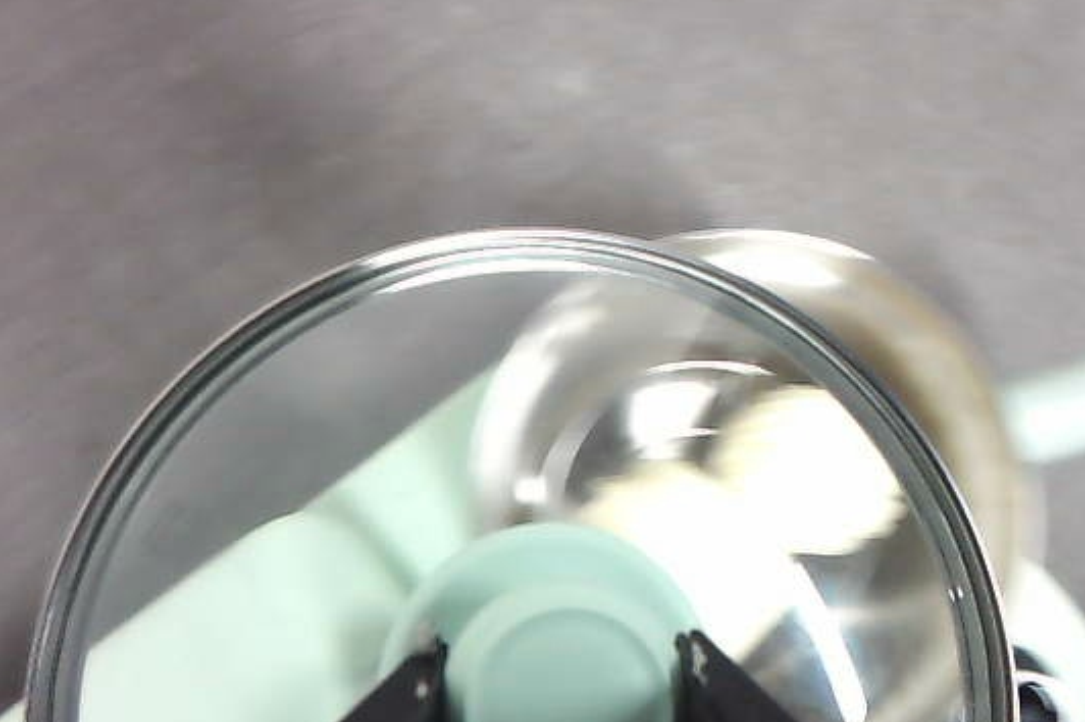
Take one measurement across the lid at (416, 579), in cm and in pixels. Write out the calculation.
Actual size ≈ 15.1 cm
Endpoints: (56, 579), (988, 579)
Apparent size = 988 - 56 = 932 px
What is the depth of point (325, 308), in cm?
15.6
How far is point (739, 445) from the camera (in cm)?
19.5
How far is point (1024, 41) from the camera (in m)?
0.462
